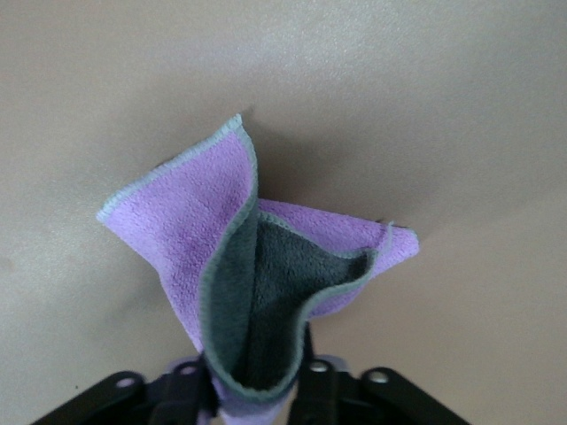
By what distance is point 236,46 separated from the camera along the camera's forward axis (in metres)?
0.163

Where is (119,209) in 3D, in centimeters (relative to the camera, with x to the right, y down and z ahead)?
(-8.5, -0.2, 17.5)

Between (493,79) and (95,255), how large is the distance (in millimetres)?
234

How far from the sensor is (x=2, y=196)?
0.189 meters

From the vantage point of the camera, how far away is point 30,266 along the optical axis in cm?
20.3

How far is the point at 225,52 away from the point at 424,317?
18.8cm

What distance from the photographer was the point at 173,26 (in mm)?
160

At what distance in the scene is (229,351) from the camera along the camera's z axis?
0.474 ft

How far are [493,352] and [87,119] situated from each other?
276 millimetres

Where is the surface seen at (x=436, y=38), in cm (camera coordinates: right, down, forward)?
(7.1, -8.3, 16.0)

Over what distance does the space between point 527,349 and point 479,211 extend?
10.5 cm

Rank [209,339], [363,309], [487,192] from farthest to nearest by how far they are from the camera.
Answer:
[363,309] → [487,192] → [209,339]

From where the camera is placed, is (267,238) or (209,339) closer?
(209,339)

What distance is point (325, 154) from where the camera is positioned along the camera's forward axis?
17.9 centimetres

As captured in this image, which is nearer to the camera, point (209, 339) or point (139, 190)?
point (209, 339)

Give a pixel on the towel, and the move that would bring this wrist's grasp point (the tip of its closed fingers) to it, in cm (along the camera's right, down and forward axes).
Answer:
(239, 266), offset (-1.0, -3.6, -0.8)

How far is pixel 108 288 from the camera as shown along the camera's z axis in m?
0.207

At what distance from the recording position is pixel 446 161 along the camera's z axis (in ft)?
0.586
